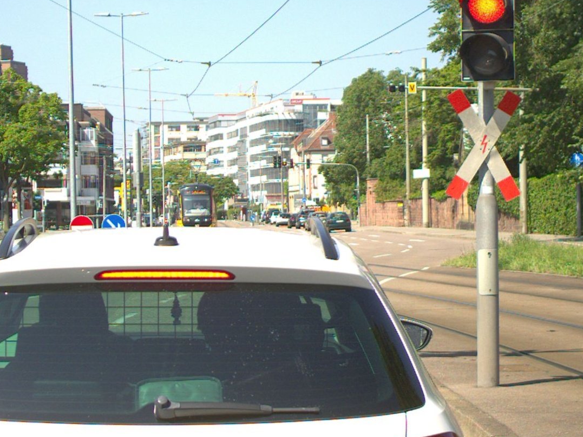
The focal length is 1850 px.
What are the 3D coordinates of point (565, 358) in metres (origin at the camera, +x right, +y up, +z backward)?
(2.45, -1.25, -16.73)

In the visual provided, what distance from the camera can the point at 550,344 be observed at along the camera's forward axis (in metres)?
18.3

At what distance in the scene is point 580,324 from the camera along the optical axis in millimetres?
21736

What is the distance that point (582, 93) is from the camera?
5581 centimetres

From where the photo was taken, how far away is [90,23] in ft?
160

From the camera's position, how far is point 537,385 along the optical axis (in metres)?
14.1

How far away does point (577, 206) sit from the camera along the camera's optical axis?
73429 millimetres

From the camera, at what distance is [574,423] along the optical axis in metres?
11.6

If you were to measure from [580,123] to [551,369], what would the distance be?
45.1 metres

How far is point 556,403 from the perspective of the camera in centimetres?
1283

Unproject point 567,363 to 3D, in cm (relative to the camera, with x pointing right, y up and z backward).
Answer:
(241, -126, -1631)

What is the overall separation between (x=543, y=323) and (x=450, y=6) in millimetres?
40800

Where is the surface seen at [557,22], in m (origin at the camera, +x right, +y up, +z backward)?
(8.42, 6.15, -59.17)

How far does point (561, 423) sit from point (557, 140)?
48856 mm

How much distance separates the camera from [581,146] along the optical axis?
60.2m
